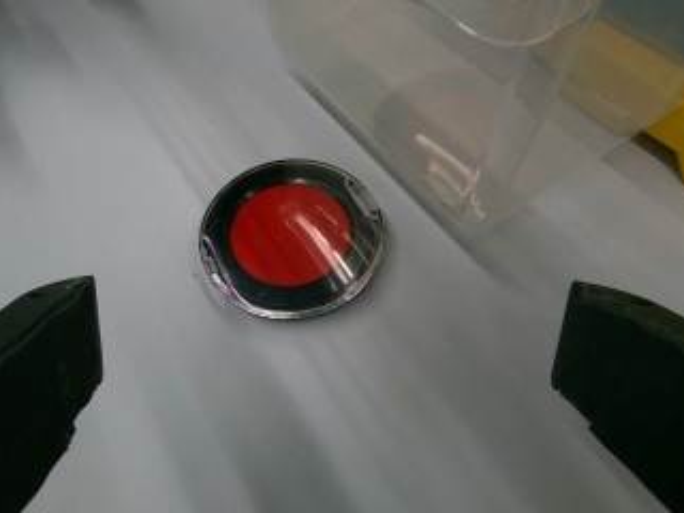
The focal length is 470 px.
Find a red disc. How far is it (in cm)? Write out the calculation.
Pixel: (291, 231)
Edges: (231, 235), (349, 235)
Size in pixels = 349 - 231 = 118 px
Real size ≈ 4.0 cm
Depth = focal length · real size / size in pixels = 470 · 4.0 / 118 = 15.9 cm
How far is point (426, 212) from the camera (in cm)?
16.5
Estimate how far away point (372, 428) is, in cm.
13.1
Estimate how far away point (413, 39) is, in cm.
21.1
